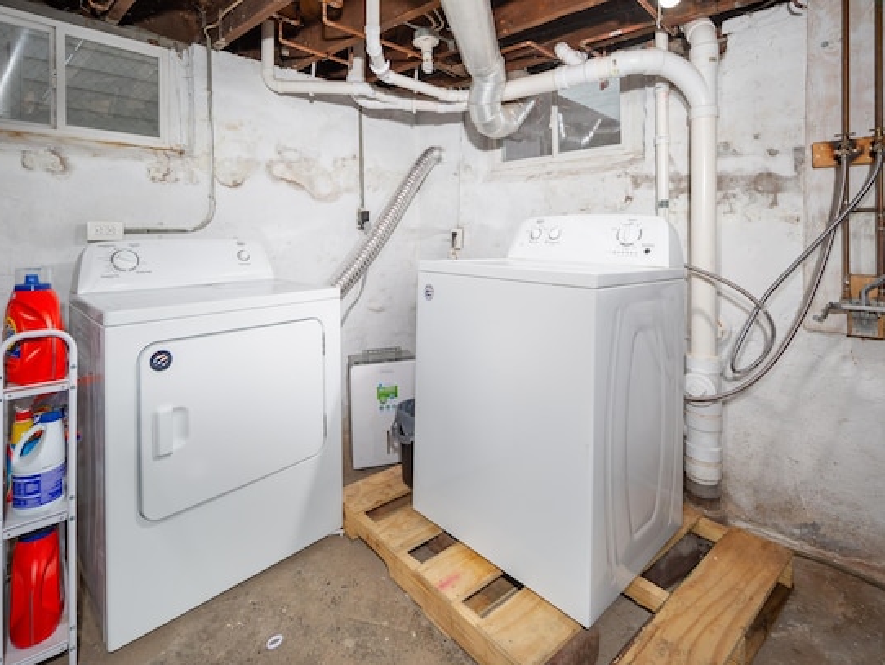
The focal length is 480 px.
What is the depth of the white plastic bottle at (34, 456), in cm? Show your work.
Edges: (43, 412), (43, 509)
Physical span ≈ 24.6 cm
Apparent span = 509 - 412 = 97 px
Depth = focal length * physical span / apparent span = 480 * 24.6 / 97 = 121.7 cm
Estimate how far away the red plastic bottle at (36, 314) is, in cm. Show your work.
Edges: (29, 272), (37, 383)
Physical span ≈ 29.3 cm
Apparent span = sqrt((37 - 29)^2 + (383 - 272)^2) = 111 px
Depth = focal length * physical span / apparent span = 480 * 29.3 / 111 = 126.7 cm
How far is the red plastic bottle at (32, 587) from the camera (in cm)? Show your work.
Edges: (35, 531), (35, 645)
Physical span ≈ 30.7 cm
Apparent span = 645 - 531 = 114 px
Depth = focal length * physical span / apparent span = 480 * 30.7 / 114 = 129.3 cm
